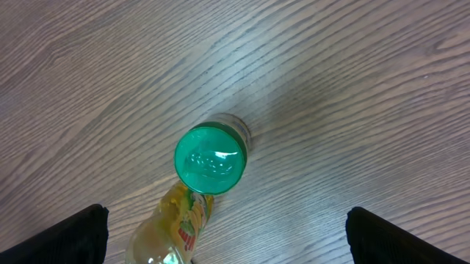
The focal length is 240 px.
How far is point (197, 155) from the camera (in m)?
0.213
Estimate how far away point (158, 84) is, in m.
0.291
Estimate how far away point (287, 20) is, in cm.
25.7
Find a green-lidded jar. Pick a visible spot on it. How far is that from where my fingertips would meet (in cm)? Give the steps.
Where the fingertips would meet: pixel (232, 218), depth ≈ 9.5 cm
Green-lidded jar: pixel (213, 147), depth ≈ 20.9 cm
Ahead = object depth − fingertip depth = 20.9 − 9.5 = 11.4 cm
Right of the fingertips ≈ -1.7 cm
Down from the fingertips ≈ -2.0 cm
Distance = √(ahead² + right² + down²) = √(11.4² + (-1.7)² + (-2.0)²) = 11.7 cm
